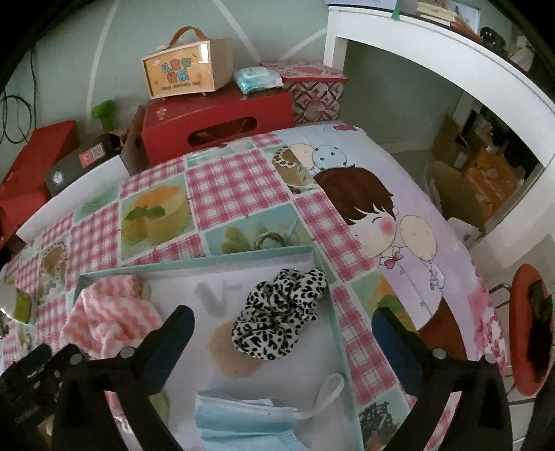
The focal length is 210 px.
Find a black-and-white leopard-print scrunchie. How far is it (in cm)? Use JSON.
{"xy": [278, 307], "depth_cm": 17.5}
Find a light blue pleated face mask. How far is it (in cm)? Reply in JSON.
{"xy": [228, 423], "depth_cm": 12.4}
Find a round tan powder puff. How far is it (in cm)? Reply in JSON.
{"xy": [232, 362], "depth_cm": 16.9}
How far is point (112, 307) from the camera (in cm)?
15.7
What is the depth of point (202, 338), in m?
0.181
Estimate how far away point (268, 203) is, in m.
0.268
